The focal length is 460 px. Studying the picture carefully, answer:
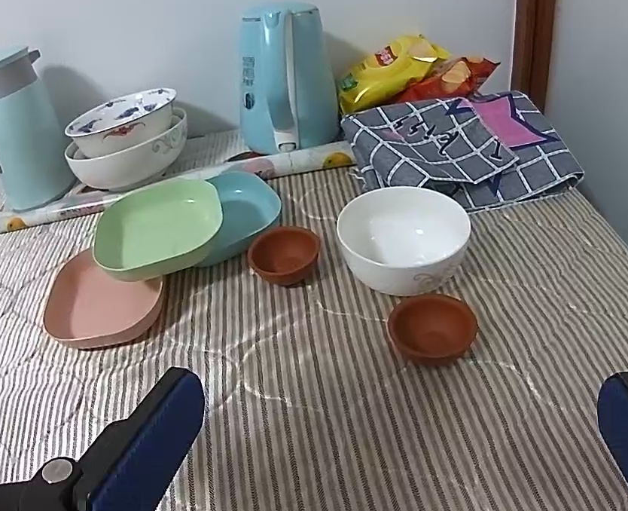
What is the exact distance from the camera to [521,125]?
553mm

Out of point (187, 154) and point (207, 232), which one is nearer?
point (207, 232)

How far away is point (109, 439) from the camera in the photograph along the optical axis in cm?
8.4

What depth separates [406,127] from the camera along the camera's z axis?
0.568 m

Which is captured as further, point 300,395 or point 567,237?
point 567,237

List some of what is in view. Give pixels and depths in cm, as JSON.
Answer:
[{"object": "white bowl", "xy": [404, 240], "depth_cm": 46.0}]

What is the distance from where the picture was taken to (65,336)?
1.405 feet

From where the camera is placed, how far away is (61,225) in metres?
0.604

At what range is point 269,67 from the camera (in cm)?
52.6

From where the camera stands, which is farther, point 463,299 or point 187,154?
point 187,154

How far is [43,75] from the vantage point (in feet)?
2.166

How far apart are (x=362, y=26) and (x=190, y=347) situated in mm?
567

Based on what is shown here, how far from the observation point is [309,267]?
0.437 meters

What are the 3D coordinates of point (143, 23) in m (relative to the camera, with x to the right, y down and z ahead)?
(-0.289, -0.360, 0.645)

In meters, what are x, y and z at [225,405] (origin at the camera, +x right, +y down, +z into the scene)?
(-0.075, 0.121, 0.362)

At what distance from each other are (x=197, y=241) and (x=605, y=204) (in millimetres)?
607

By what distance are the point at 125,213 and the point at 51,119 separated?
0.926 feet

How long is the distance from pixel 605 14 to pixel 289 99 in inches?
18.86
